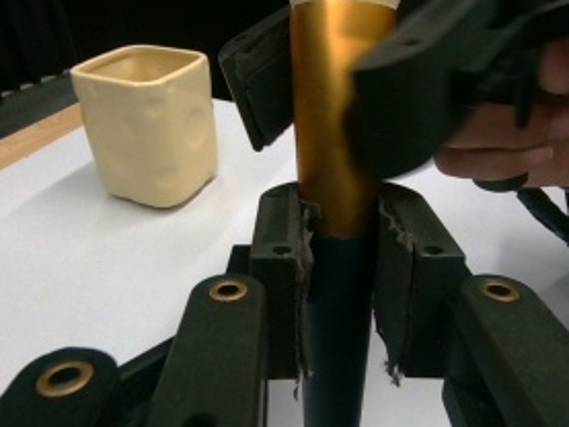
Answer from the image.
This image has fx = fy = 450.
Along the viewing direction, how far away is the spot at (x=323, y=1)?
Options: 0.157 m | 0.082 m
0.082 m
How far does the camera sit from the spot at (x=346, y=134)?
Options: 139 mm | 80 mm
80 mm
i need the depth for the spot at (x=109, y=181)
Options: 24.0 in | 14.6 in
14.6 in
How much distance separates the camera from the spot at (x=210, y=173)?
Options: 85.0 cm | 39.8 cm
39.8 cm
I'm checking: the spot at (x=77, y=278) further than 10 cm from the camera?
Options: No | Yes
Yes
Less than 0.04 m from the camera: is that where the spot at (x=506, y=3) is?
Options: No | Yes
No
